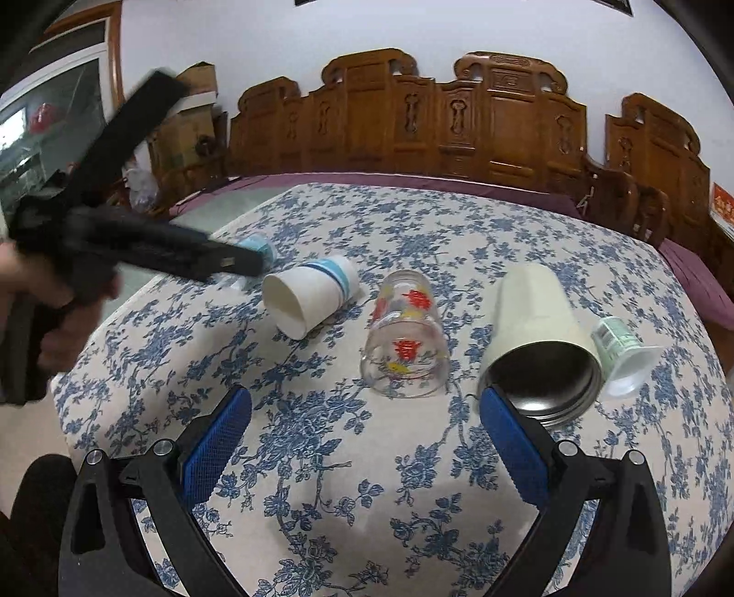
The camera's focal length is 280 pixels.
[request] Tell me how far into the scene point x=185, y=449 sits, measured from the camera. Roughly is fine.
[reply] About 7 centimeters.
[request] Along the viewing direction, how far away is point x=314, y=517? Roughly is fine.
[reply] About 15 centimeters.
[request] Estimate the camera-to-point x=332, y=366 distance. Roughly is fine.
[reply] About 25 centimeters.
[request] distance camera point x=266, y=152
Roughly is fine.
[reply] About 151 centimeters.
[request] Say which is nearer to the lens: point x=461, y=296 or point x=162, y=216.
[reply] Point x=461, y=296.
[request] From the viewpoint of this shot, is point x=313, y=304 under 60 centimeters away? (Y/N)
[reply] Y.
